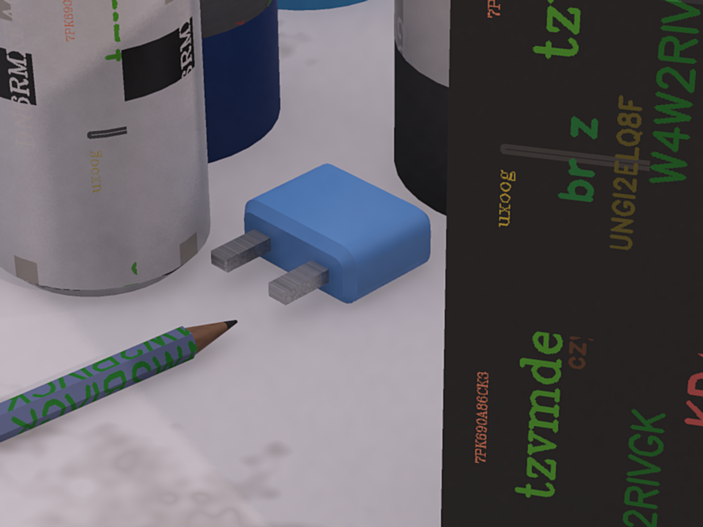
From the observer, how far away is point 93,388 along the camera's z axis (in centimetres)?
51.2

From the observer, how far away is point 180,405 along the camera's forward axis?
0.516 m

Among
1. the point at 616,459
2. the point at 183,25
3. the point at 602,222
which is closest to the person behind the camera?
the point at 602,222

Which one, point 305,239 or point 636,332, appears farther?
point 305,239

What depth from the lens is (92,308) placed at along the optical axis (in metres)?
0.553

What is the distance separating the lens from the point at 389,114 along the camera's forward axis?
0.642 m

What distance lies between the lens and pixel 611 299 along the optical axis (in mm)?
370

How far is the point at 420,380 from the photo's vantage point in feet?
1.720

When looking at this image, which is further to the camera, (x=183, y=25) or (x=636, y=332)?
(x=183, y=25)

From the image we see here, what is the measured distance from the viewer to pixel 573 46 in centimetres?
34.7

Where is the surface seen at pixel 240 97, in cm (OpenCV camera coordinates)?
(-3.2, -4.8, 61.4)

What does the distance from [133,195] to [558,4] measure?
215mm

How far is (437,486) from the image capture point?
48.8cm

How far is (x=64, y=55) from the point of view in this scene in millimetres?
513

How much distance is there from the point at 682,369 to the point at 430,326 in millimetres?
175

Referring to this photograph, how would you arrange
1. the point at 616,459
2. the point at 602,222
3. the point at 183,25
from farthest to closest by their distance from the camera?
the point at 183,25, the point at 616,459, the point at 602,222

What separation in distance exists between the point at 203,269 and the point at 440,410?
0.290 ft

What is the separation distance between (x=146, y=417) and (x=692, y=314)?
182mm

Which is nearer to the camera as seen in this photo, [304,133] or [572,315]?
[572,315]

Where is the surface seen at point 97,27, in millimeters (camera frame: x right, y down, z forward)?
(-61, -56, 511)

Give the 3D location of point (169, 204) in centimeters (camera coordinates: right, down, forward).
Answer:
(-4.6, -1.5, 54.6)

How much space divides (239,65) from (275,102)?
0.029 m

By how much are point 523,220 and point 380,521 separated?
0.131 m
